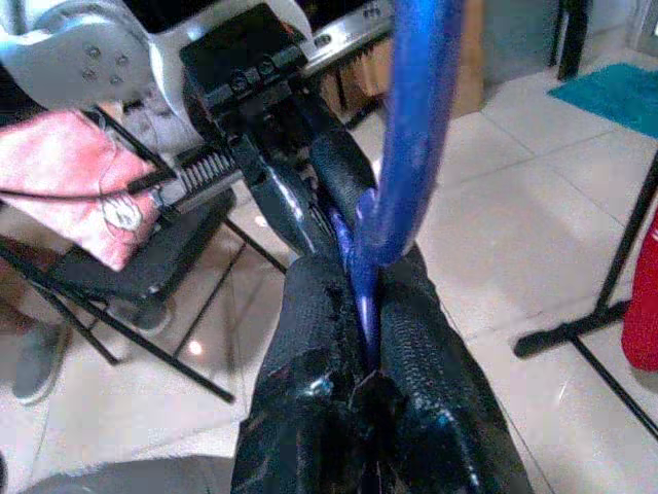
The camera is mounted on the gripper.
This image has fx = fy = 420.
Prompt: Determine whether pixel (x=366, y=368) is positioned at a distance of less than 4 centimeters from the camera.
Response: no

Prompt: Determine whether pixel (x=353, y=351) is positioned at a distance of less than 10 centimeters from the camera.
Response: yes

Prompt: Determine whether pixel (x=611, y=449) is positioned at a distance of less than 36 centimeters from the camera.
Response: no

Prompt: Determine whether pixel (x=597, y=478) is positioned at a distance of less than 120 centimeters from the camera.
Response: yes

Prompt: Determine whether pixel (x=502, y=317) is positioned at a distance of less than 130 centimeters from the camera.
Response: yes

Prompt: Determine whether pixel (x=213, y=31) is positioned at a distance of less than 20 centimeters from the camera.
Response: yes

